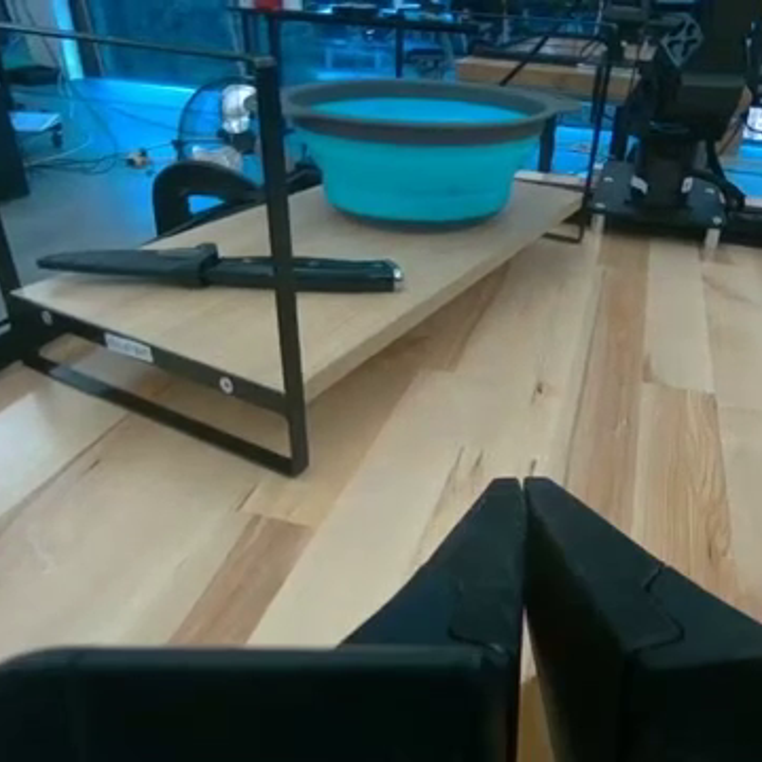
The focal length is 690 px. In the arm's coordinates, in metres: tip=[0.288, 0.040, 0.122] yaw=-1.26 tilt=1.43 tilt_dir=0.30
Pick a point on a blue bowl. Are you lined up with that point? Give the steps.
Blue bowl: pixel (418, 144)
Spot straight below the gripper: below the picture
Offset right in the picture ~ -0.041 m
Offset up in the picture ~ 0.366 m
Picture right, in the arm's axes = (cos(yaw), sin(yaw)) = (cos(-1.26), sin(-1.26)) = (0.306, -0.952)
Picture up, in the arm's axes = (-sin(yaw), cos(yaw)) = (0.952, 0.306)
Move = offset right * picture right + offset up * picture up = -0.041 * (0.306, -0.952) + 0.366 * (0.952, 0.306) = (0.336, 0.151) m
New position = tip + move = (0.288, 0.040) + (0.336, 0.151) = (0.624, 0.191) m
Distance to move = sqrt(0.336**2 + 0.151**2) = 0.368 m
Lined up (within 0.02 m)? 0.368 >= 0.02, so no
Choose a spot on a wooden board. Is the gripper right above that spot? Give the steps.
Wooden board: pixel (212, 324)
Spot straight below the gripper: below the picture
Offset right in the picture ~ -0.138 m
Offset up in the picture ~ 0.241 m
Picture right, in the arm's axes = (cos(yaw), sin(yaw)) = (cos(-1.26), sin(-1.26)) = (0.306, -0.952)
Picture up, in the arm's axes = (-sin(yaw), cos(yaw)) = (0.952, 0.306)
Move = offset right * picture right + offset up * picture up = -0.138 * (0.306, -0.952) + 0.241 * (0.952, 0.306) = (0.187, 0.205) m
New position = tip + move = (0.288, 0.040) + (0.187, 0.205) = (0.475, 0.245) m
Distance to move = sqrt(0.187**2 + 0.205**2) = 0.277 m
Lined up (within 0.02 m)? 0.277 >= 0.02, so no
